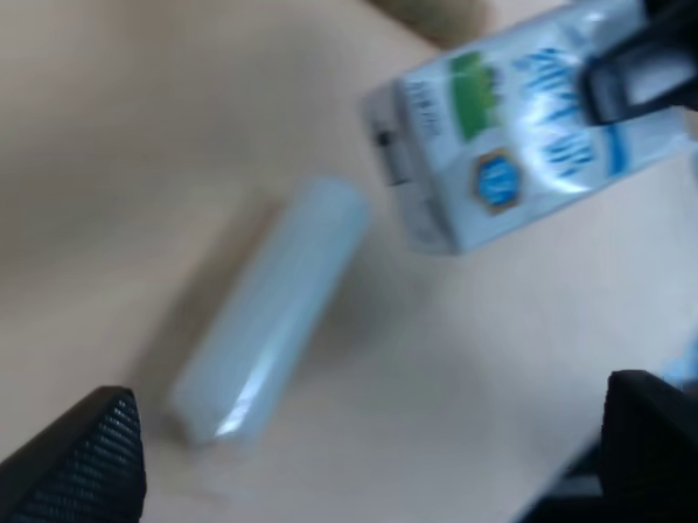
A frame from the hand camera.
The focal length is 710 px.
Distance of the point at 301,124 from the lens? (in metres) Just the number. 0.462
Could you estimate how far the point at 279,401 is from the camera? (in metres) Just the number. 0.391
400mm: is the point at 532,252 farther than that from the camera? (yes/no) Yes.
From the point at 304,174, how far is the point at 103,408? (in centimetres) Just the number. 35.0
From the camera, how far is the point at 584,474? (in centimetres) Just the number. 54.1
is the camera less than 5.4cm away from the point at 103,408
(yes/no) No.
